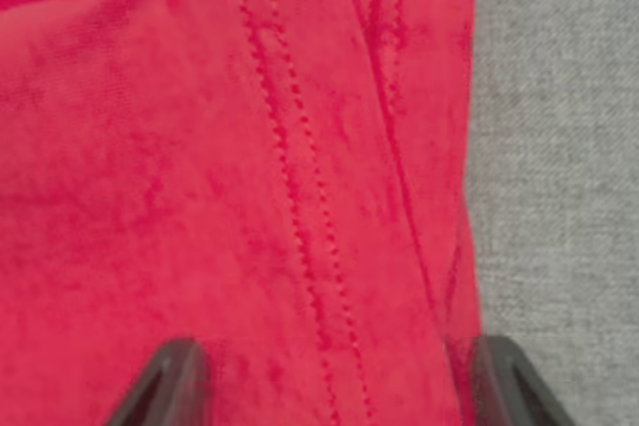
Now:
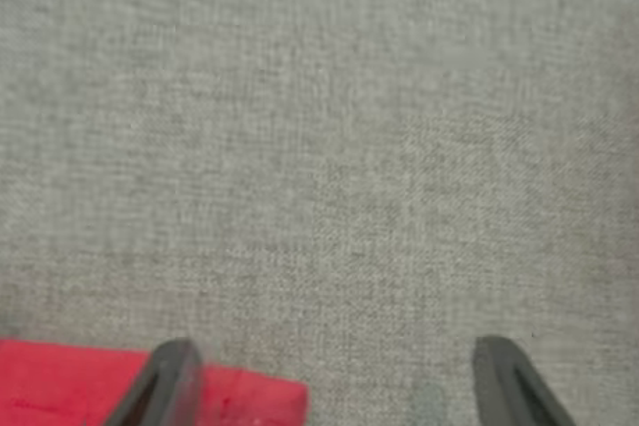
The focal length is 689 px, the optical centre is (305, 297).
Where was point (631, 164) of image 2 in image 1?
out of view
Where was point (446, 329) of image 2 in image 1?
out of view
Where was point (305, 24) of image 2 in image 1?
out of view
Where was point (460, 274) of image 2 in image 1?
out of view
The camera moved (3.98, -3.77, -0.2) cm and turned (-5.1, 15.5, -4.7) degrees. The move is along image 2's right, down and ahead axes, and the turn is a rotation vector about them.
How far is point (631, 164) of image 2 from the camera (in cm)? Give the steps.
Same point in image 1: out of view, so can't triangulate
Depth ≈ 16.0 cm
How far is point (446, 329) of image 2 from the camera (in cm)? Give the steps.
Same point in image 1: out of view, so can't triangulate
Depth ≈ 14.0 cm
